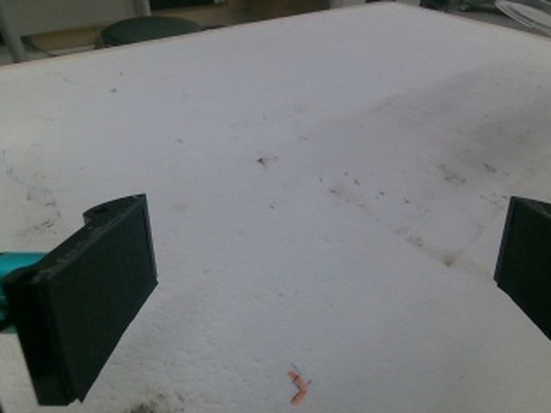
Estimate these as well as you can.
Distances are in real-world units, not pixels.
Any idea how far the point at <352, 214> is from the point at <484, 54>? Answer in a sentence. The distance separating the point at <352, 214> and the point at <484, 54> is roughly 359 mm.
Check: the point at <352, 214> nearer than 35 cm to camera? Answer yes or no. Yes.
